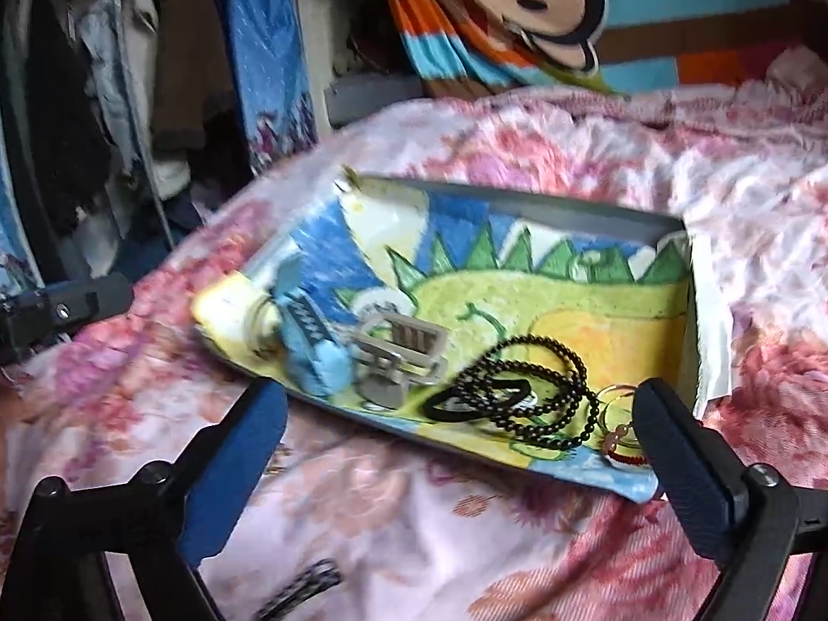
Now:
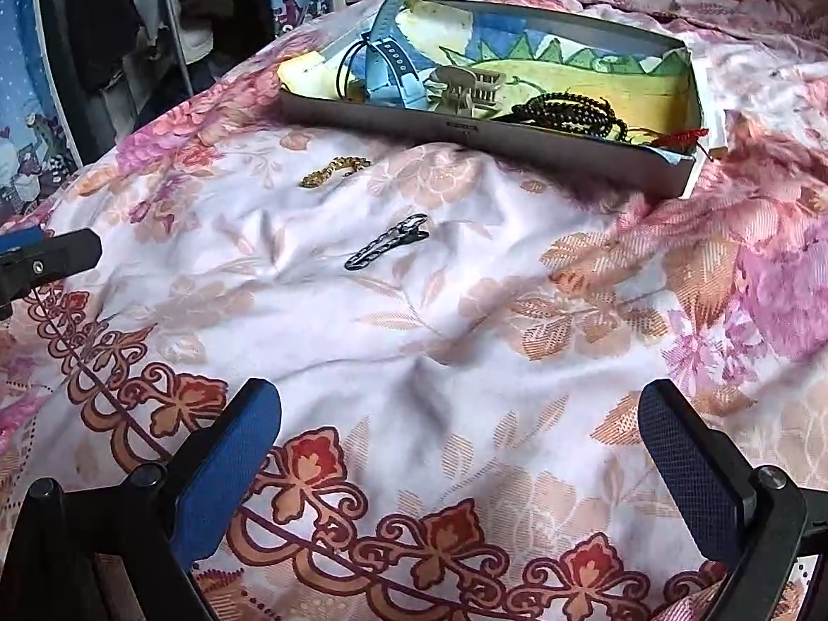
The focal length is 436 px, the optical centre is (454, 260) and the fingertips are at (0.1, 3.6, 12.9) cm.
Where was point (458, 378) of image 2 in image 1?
out of view
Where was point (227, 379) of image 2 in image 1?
out of view
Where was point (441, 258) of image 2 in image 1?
out of view
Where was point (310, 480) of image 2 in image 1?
out of view
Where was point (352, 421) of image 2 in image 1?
out of view
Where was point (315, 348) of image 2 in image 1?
out of view
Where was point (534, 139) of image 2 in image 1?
[474, 452]
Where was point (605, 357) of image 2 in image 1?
out of view
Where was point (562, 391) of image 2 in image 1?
out of view
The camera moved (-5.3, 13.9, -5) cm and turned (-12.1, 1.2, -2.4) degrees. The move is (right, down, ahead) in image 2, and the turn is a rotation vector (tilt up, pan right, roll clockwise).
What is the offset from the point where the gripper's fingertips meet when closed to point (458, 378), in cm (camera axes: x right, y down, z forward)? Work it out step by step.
Match in image 1: out of view, so can't triangulate
Estimated depth ≈ 14.0 cm
Right of the camera = (x - centre x) * depth / focal length = (458 - 454) * 14.0 / 436 = 0.1 cm
Down from the camera = (y - centre y) * depth / focal length = (378 - 260) * 14.0 / 436 = 3.8 cm
From the fingertips = (right, down, depth) - fingertips = (0.1, 3.8, 14.0) - (0.1, 3.6, 12.9) = (0.0, 0.2, 1.1) cm
Between the fingers? maybe
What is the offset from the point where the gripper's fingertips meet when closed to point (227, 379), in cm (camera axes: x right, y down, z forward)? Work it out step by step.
Match in image 1: out of view, so can't triangulate
Estimated depth ≈ 13.4 cm
Right of the camera ≈ -8.0 cm
Down from the camera ≈ 4.2 cm
From the fingertips = (right, down, depth) - fingertips = (-8.0, 4.2, 13.4) - (0.1, 3.6, 12.9) = (-8.1, 0.6, 0.5) cm
Between the fingers? no
